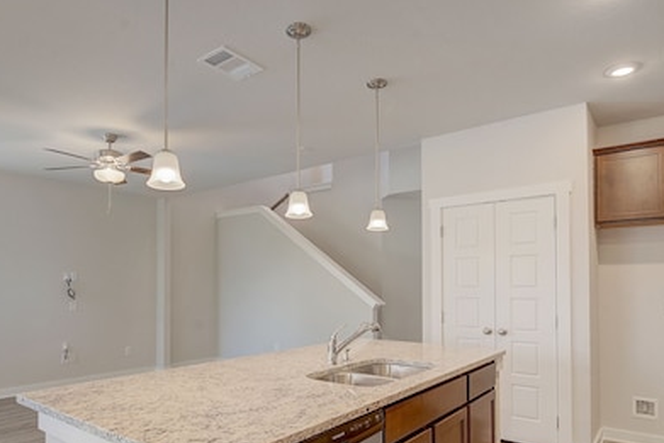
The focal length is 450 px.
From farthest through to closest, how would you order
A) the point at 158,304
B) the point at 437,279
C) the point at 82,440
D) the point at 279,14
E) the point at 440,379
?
the point at 158,304 → the point at 437,279 → the point at 279,14 → the point at 440,379 → the point at 82,440

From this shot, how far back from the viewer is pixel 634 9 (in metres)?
2.56

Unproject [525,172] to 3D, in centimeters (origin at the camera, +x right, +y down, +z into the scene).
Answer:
(159, -38, 393)

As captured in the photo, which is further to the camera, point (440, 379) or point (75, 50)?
point (75, 50)

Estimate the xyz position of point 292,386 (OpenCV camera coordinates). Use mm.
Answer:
(-174, 727, 1893)

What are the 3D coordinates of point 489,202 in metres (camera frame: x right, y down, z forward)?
(1.35, -0.13, 4.03)

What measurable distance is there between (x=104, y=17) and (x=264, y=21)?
0.84 m

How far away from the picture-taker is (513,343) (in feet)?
12.4

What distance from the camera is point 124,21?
8.17 feet

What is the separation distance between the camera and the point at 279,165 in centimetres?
555

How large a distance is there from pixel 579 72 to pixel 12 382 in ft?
21.4

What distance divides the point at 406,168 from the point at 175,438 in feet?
16.3

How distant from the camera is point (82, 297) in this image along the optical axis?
5.90 meters

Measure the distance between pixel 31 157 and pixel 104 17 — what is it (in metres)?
3.13

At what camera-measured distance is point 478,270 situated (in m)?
4.00

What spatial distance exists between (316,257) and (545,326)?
3257mm

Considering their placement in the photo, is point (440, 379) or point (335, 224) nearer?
point (440, 379)

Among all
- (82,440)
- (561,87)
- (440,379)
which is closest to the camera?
(82,440)

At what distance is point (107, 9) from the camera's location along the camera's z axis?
2384mm

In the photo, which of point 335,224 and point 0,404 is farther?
point 335,224

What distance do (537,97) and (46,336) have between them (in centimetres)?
600

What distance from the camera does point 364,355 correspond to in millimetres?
2693

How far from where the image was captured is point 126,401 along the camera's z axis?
5.20ft
